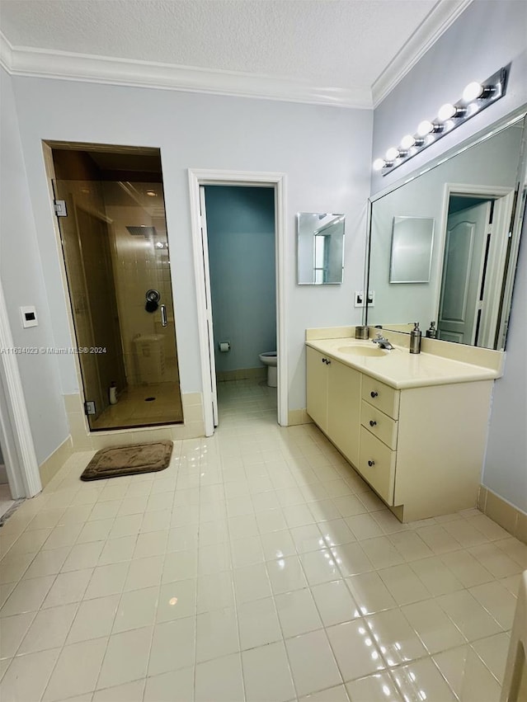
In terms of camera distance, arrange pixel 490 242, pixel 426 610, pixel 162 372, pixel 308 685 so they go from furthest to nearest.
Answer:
pixel 162 372, pixel 490 242, pixel 426 610, pixel 308 685

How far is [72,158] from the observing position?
2273 millimetres

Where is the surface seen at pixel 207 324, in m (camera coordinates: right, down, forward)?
(-0.45, -0.21, 2.29)

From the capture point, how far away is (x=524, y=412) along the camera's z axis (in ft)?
4.26

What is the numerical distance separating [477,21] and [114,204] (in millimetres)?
2890

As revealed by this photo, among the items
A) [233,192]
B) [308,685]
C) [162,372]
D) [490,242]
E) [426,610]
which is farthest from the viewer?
[233,192]

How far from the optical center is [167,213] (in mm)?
2042

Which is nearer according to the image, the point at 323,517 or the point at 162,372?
the point at 323,517

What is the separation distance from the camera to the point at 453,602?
1.08 meters

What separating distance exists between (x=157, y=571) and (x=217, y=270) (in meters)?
3.15

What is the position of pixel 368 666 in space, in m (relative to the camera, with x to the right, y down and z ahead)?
(0.33, 1.00, 0.90)

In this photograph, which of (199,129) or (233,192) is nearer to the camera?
(199,129)

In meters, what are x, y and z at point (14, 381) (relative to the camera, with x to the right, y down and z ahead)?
(-1.43, 0.18, 1.64)

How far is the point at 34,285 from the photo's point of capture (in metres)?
1.88

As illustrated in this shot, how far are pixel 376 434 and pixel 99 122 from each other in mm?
2575

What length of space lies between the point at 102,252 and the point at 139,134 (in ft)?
4.12

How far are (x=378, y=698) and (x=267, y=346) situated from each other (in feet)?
11.1

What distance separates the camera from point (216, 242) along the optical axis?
11.8ft

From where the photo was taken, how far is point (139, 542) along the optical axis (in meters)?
1.39

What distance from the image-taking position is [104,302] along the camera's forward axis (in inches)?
110

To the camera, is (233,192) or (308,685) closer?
(308,685)

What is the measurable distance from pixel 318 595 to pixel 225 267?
336 centimetres

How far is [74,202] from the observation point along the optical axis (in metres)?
2.23
